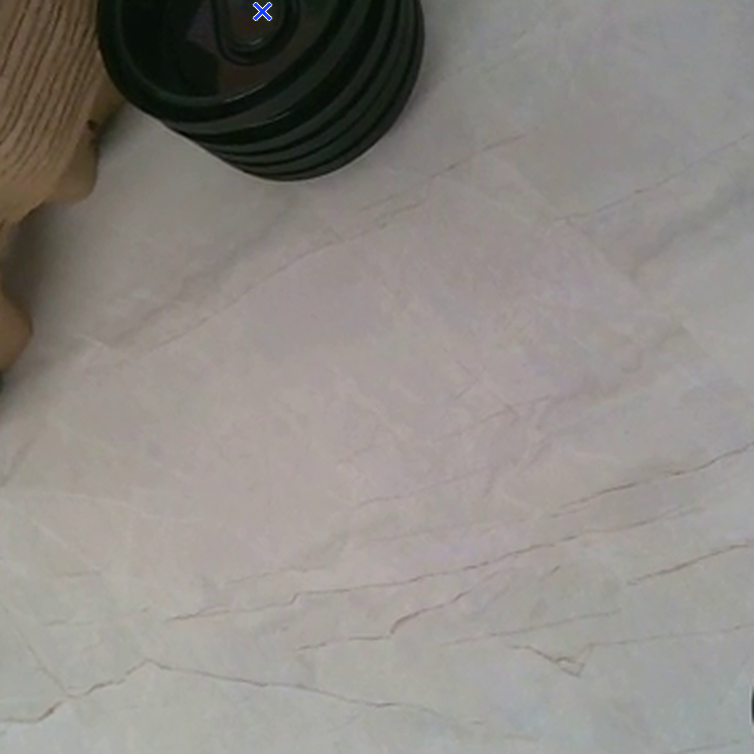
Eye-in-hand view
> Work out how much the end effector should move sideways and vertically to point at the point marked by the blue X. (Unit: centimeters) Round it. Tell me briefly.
The move is 2 cm to the left and 6 cm up.
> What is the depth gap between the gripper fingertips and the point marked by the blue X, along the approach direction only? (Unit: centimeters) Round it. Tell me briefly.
Approximately 20 cm.
